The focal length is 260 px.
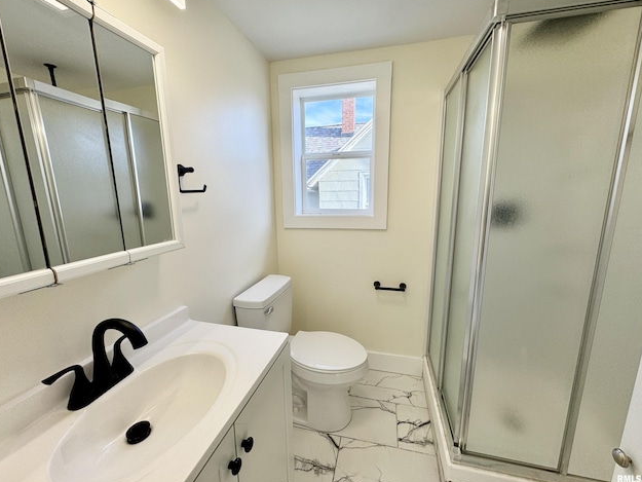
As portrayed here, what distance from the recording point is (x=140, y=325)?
0.96 meters

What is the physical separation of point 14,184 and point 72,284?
29 cm

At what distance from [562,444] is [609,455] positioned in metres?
0.15

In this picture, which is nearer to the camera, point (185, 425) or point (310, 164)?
point (185, 425)

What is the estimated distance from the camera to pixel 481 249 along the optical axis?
101cm

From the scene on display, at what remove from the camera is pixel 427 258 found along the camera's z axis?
182 centimetres

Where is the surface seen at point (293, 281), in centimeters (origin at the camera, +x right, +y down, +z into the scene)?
(-22, 32, 210)

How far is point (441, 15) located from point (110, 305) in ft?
6.50

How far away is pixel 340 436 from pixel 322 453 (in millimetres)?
149

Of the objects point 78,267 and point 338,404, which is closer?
point 78,267

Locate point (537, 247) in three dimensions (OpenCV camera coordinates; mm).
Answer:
(828, 23, 995)

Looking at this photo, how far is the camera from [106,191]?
2.67 feet

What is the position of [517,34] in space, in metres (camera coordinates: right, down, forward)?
(0.65, -0.68, 0.85)

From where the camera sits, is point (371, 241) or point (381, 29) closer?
point (381, 29)

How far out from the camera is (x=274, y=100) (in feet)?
6.11

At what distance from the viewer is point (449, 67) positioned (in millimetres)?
1596

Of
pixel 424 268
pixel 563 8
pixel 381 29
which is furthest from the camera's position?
pixel 424 268

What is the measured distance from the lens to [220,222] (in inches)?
53.8

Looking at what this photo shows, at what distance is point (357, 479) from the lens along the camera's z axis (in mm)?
1272

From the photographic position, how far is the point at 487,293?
106cm

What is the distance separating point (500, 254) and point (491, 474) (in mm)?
961

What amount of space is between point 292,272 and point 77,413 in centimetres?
147

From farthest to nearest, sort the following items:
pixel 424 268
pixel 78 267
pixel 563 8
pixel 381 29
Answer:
pixel 424 268 > pixel 381 29 > pixel 563 8 > pixel 78 267
